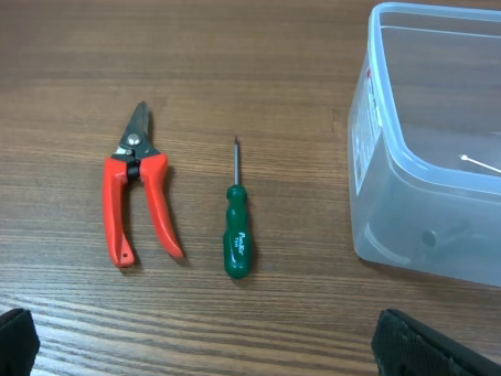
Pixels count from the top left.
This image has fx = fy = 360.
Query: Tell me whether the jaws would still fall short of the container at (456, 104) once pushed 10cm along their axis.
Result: Yes.
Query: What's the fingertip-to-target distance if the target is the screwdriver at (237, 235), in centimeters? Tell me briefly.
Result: The screwdriver at (237, 235) lies roughly 14.1cm from the fingertips.
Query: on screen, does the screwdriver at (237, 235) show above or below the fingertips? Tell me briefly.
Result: In the photo, the screwdriver at (237, 235) is above the fingertips.
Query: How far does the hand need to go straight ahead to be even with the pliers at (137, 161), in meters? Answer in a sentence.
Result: Measured along the approach axis, the fingertips are short of the pliers at (137, 161) by 0.200m.
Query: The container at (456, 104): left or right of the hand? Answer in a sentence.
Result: To line up with the container at (456, 104), the gripper must shift right.
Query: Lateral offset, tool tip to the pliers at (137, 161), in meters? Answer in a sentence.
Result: In the left-right direction, the pliers at (137, 161) is displaced from the claw by 0.056m to the left.
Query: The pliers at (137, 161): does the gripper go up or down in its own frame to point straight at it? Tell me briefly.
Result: Go down.
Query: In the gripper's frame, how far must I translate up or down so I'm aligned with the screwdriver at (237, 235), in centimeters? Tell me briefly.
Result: It's 5.2cm down in the gripper's frame.
